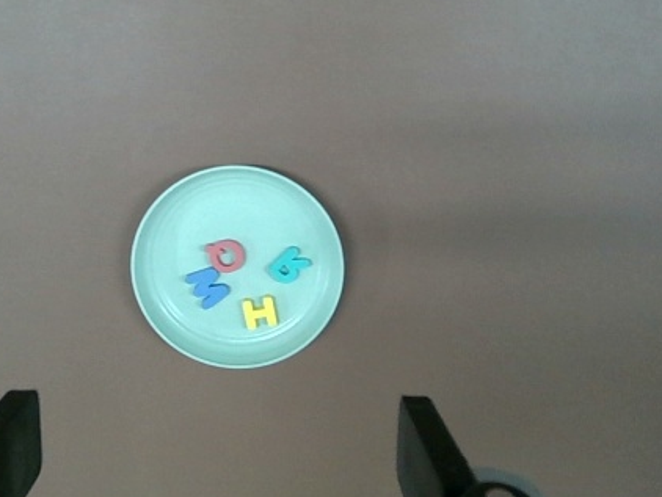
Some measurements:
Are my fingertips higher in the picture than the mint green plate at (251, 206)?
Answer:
no
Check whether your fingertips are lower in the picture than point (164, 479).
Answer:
no
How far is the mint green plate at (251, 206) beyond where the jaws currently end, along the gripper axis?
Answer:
about 0.42 metres
